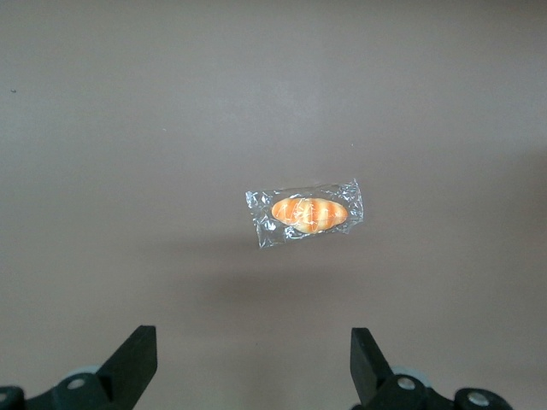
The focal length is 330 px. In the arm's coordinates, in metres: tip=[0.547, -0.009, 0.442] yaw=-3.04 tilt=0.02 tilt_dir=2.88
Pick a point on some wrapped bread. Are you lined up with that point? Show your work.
Wrapped bread: at (309, 213)
Going straight down, the gripper lands at: (263, 196)
Gap right in the picture ≈ 0.082 m
Gap up in the picture ≈ -0.030 m
Picture right, in the arm's axes = (cos(yaw), sin(yaw)) = (cos(-3.04), sin(-3.04)) = (-0.995, -0.101)
Picture up, in the arm's axes = (-sin(yaw), cos(yaw)) = (0.101, -0.995)
Move = gap right × picture right + gap up × picture up = 0.082 × (-0.995, -0.101) + (-0.030) × (0.101, -0.995) = (-0.085, 0.022) m
New position = tip + move = (0.547, -0.009) + (-0.085, 0.022) = (0.462, 0.013) m
Length of the move = √((-0.085)² + 0.022²) = 0.088 m
Lined up (within 0.02 m)? 0.088 ≥ 0.02, so no
